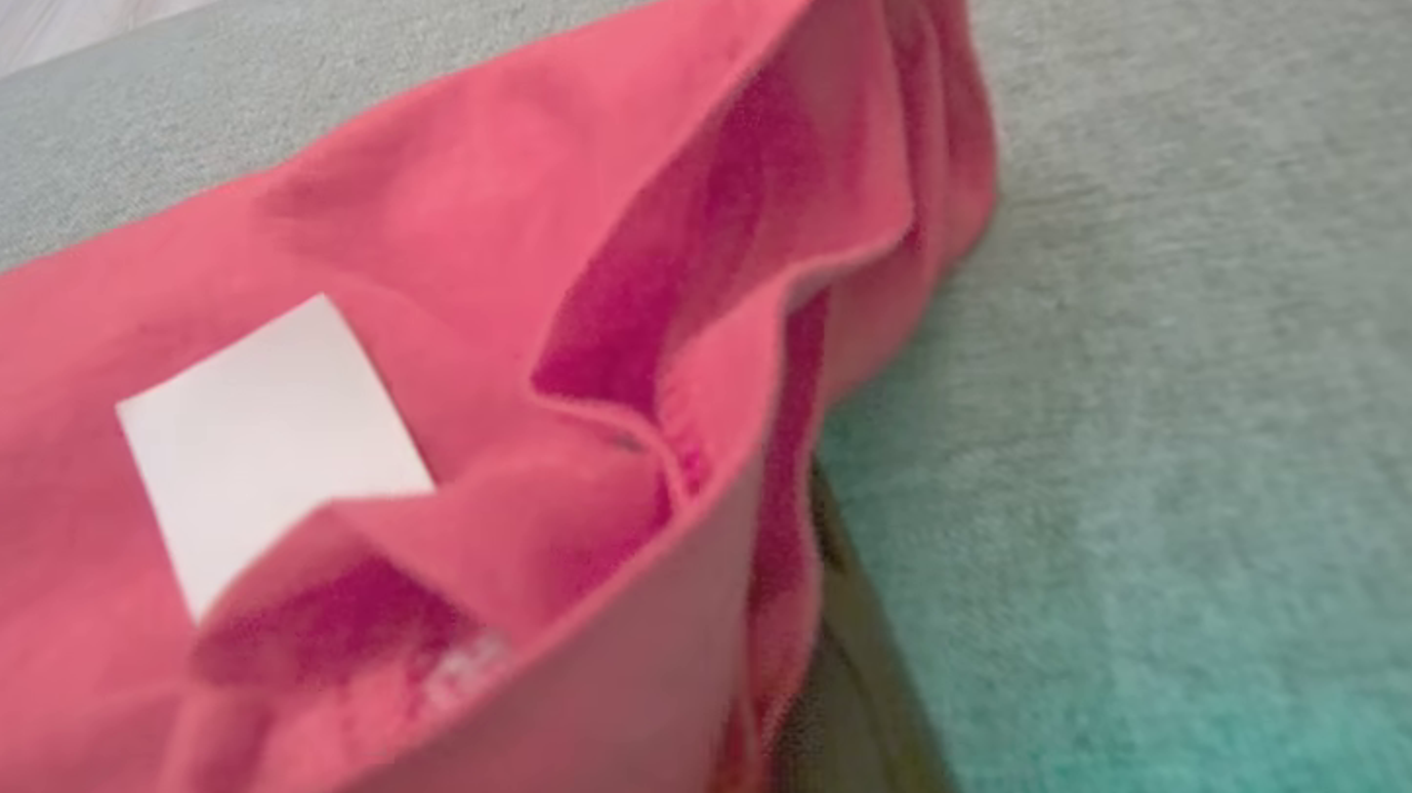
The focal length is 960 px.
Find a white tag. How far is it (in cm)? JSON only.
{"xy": [270, 434], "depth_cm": 9.7}
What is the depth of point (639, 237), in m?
0.091
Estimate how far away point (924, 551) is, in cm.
9.4
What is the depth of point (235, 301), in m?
0.116
